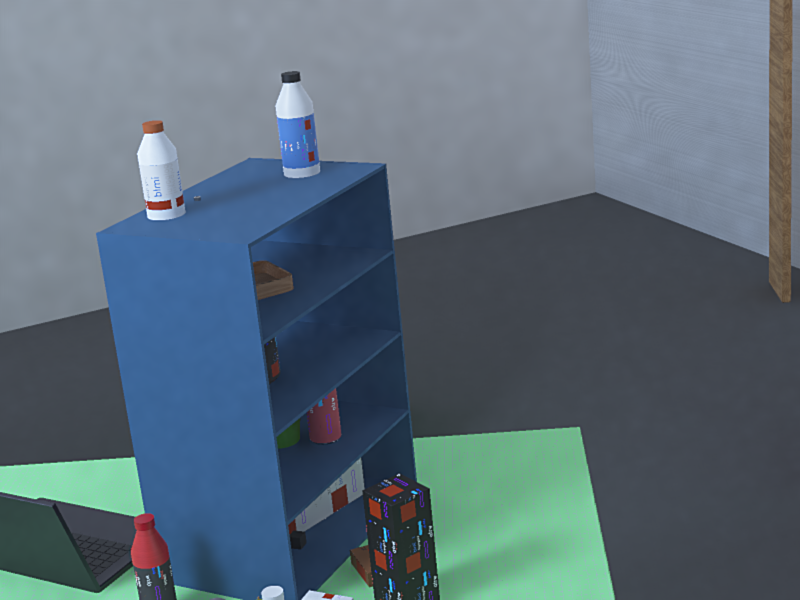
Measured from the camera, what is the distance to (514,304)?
5.335 m

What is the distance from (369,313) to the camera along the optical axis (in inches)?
93.68

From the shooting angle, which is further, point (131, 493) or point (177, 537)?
point (131, 493)

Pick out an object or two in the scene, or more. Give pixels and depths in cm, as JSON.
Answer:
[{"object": "laptop", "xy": [54, 547], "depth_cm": 219.2}]

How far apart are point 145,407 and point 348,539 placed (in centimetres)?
42.2

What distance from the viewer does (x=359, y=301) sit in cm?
238.0

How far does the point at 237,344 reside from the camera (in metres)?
1.997

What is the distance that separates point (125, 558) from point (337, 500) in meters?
0.366

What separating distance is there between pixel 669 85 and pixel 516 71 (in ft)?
2.363

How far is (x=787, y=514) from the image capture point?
3.698 metres

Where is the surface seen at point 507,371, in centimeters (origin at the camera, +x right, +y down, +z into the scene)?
(36.4, 24.2, 474.6)

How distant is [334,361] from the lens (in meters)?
2.267

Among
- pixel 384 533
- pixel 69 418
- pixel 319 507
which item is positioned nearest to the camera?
pixel 384 533

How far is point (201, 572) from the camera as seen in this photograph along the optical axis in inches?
86.39

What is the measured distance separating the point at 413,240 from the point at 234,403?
4182mm

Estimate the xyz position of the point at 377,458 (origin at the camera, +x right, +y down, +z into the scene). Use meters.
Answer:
(-0.040, 0.281, 2.482)

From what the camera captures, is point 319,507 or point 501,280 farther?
point 501,280

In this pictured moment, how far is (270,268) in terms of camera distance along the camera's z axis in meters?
2.234
